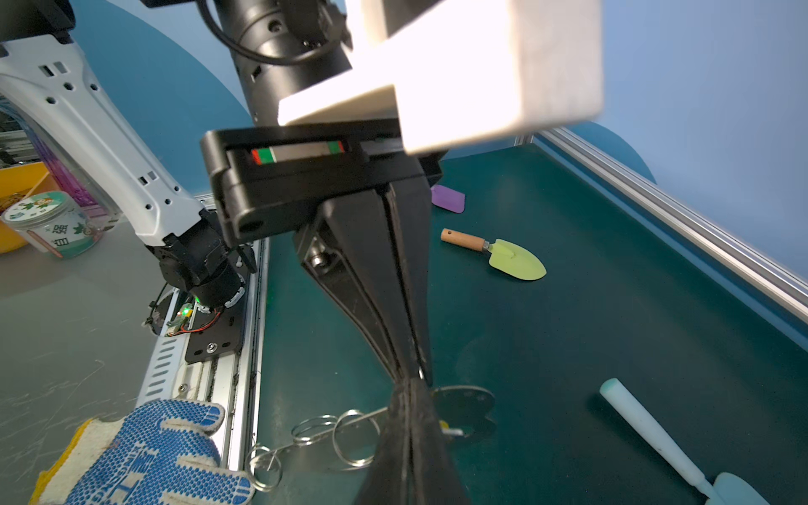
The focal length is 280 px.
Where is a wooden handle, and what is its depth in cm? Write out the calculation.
Position in the image: (472, 243)
Opposite edges: (441, 234), (483, 245)
Span in the image = √((483 − 441)² + (245 − 234)²) = 43 px
True span ≈ 7.9 cm
Distance from the camera = focal length × true span ÷ span in the image = 280 × 7.9 ÷ 43 = 51.4 cm
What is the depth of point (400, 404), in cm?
8.2
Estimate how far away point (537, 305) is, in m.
0.442
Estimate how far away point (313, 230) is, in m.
0.107
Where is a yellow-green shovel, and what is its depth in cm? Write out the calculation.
Position in the image: (511, 258)
Opposite edges: (447, 229), (545, 274)
Span in the image = √((545 − 447)² + (274 − 229)²) = 108 px
True span ≈ 18.2 cm
Distance from the camera = focal length × true span ÷ span in the image = 280 × 18.2 ÷ 108 = 47.2 cm
